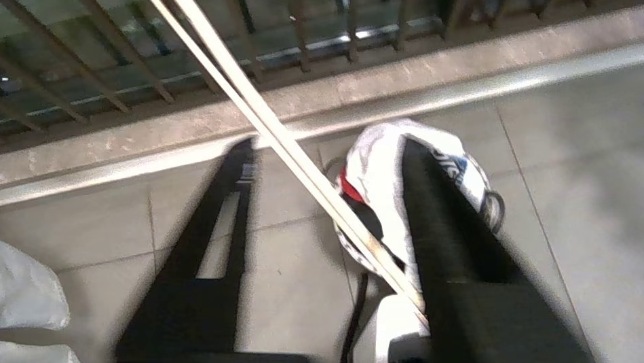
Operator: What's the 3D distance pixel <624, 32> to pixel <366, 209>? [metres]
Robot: 0.867
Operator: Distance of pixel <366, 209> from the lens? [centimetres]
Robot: 108.8
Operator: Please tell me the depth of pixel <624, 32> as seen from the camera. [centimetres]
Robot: 123.4
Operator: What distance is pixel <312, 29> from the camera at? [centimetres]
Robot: 109.5
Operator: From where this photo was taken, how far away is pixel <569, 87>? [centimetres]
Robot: 145.5
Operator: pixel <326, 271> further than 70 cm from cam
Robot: yes
